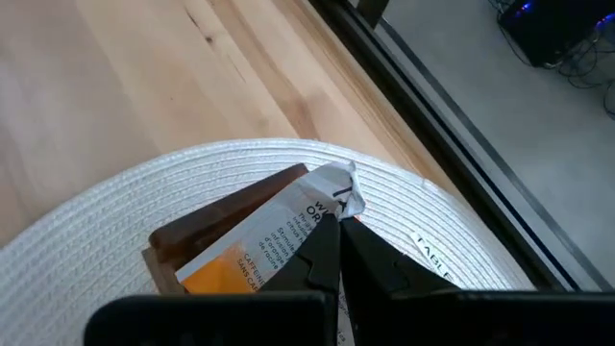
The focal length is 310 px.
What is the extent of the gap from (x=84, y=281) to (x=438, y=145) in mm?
248

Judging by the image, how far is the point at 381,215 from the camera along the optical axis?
0.22m

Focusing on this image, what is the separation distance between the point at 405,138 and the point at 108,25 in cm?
23.2

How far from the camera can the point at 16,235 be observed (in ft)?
0.48

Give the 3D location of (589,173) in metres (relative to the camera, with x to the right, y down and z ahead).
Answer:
(1.479, -0.007, 1.669)

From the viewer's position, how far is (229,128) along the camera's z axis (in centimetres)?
20.9

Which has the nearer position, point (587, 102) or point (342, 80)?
point (342, 80)

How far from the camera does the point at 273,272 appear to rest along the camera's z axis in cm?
10.3

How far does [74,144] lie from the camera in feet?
0.57

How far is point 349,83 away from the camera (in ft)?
0.87

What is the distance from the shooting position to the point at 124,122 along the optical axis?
18.7 centimetres

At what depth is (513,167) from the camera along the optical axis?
1.50 metres

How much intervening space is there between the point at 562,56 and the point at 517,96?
47.2 centimetres

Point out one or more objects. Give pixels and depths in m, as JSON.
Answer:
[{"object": "white-orange tea sachet", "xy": [252, 258], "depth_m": 0.105}]

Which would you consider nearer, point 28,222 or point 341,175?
point 341,175

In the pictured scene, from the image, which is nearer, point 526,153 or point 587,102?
point 526,153

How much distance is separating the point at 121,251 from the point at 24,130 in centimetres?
8.7

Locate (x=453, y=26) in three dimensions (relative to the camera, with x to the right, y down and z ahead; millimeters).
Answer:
(847, -904, 1900)
